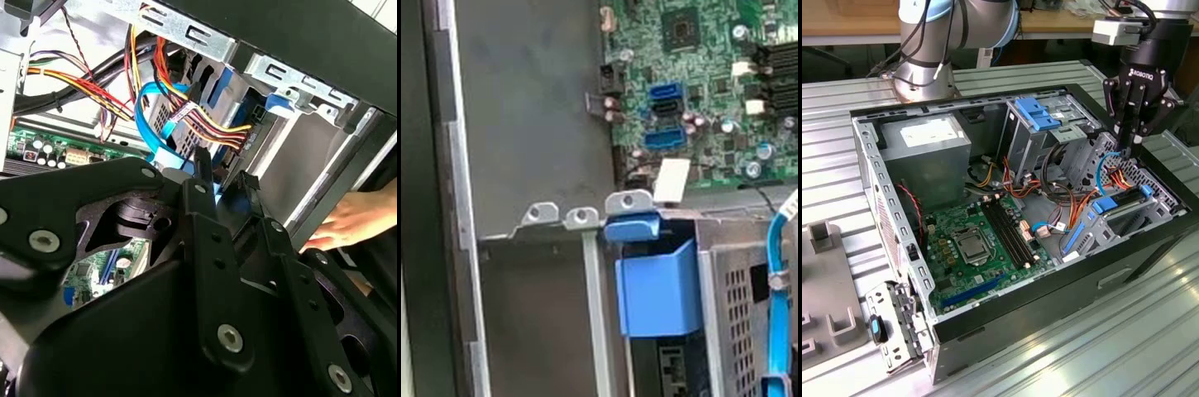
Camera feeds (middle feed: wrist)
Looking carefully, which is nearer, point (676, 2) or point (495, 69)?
point (495, 69)

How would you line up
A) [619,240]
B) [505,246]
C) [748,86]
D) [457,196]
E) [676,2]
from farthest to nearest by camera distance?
[676,2] > [748,86] > [505,246] > [457,196] > [619,240]

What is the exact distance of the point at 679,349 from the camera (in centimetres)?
21.7

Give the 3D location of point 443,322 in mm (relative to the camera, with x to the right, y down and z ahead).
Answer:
(-52, 43, 237)

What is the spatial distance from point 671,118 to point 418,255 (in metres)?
0.17

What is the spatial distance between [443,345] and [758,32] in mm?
224

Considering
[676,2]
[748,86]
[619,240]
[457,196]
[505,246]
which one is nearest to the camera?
[619,240]

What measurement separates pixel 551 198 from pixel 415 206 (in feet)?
0.32

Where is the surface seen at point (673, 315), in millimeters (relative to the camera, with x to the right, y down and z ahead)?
(24, 38, 214)

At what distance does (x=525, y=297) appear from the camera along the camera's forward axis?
30.2 centimetres

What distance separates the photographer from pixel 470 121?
0.956ft

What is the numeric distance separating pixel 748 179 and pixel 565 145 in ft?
0.32

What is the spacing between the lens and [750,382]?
24.9cm

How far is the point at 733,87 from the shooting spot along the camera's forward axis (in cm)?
35.3

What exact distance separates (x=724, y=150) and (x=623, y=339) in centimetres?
15.5

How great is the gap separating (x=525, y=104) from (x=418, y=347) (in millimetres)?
132

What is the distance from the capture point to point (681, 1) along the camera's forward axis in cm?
37.0

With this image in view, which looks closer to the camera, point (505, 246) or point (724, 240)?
point (724, 240)

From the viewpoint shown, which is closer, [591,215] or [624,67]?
[591,215]

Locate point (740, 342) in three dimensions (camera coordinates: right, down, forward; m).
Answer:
(0.053, 0.055, 0.244)

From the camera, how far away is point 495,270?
0.939 ft

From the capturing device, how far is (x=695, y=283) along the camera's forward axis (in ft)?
0.72

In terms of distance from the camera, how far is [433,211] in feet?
0.79
